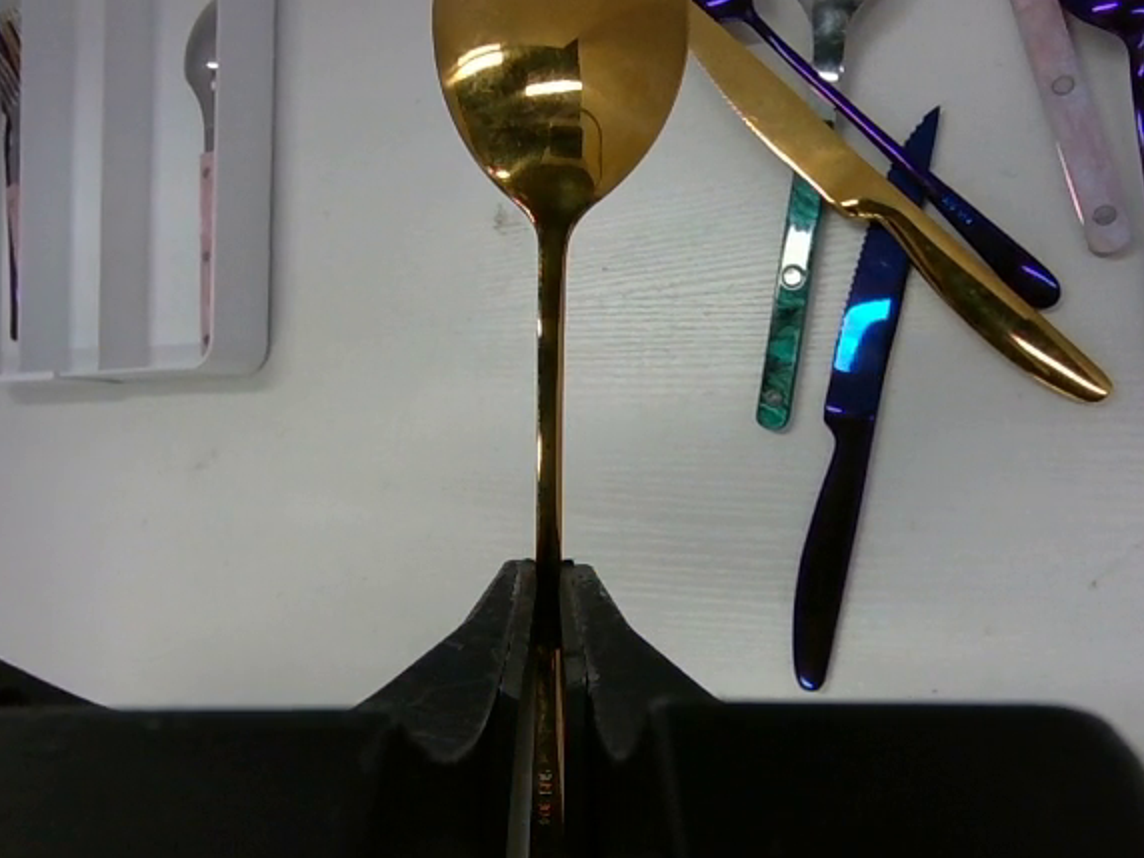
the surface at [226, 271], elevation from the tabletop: 2.8 cm
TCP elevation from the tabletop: 17.9 cm
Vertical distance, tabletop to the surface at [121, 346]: 2.0 cm
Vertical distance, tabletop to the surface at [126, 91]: 2.0 cm
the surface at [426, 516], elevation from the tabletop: 0.0 cm
